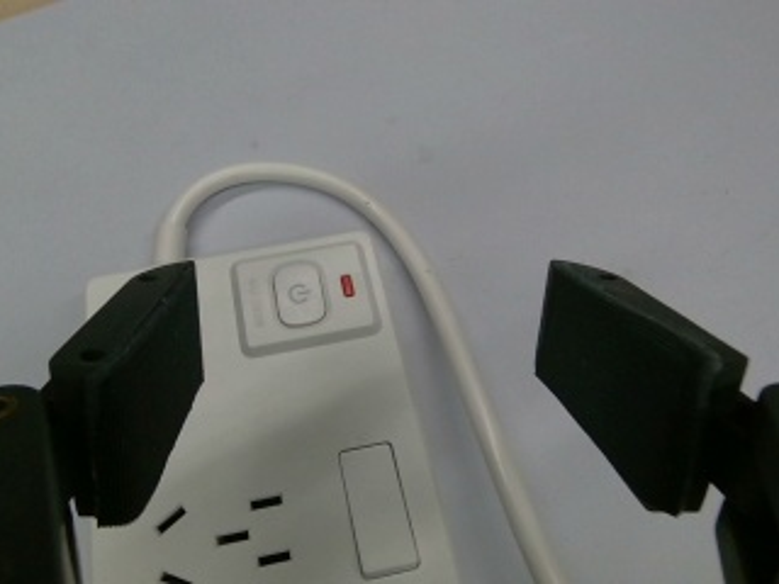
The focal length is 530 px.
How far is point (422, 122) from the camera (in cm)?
20.4
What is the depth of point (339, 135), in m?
0.202
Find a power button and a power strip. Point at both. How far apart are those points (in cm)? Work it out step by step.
Power button: pixel (298, 295), depth: about 14.8 cm
Power strip: pixel (290, 427), depth: about 13.6 cm
Offset in the image plane: about 3.4 cm
Depth offset = 14.8 - 13.6 = 1.2 cm
Straight-line distance = sqrt(offset in the image plane^2 + depth offset^2) = sqrt(3.4^2 + 1.2^2) = 3.6 cm
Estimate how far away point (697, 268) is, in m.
0.180
